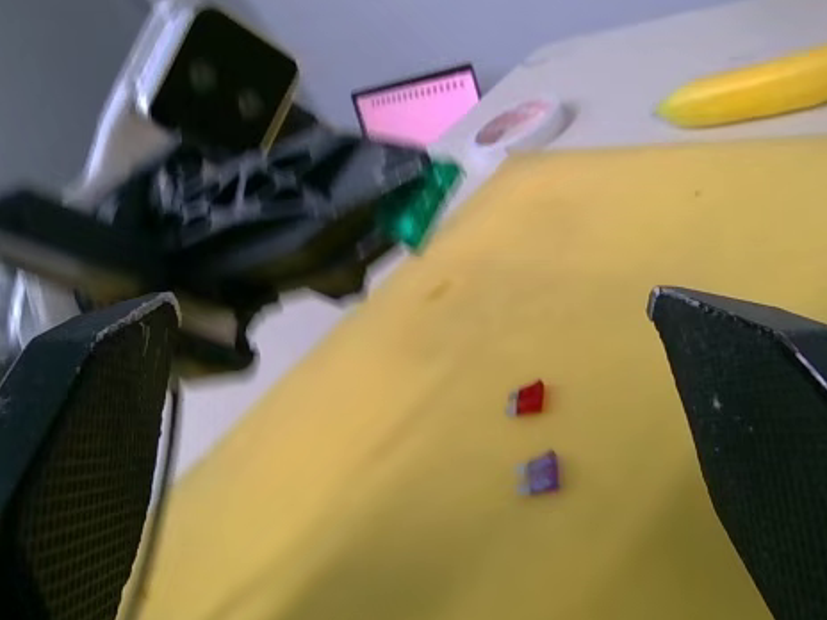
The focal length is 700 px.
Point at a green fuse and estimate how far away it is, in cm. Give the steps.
Pixel: (410, 212)
Opposite edges: (395, 240), (439, 160)
Apparent size = √((439 − 395)² + (240 − 160)²) = 91 px
Actual size ≈ 1.8 cm
Distance = focal length × actual size / apparent size = 700 × 1.8 / 91 = 13.8 cm
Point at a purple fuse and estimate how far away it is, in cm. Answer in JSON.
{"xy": [540, 471], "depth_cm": 30.0}
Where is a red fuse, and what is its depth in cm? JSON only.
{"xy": [524, 403], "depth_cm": 34.1}
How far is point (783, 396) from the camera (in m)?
0.073
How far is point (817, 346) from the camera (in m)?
0.072
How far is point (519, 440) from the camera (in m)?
0.324
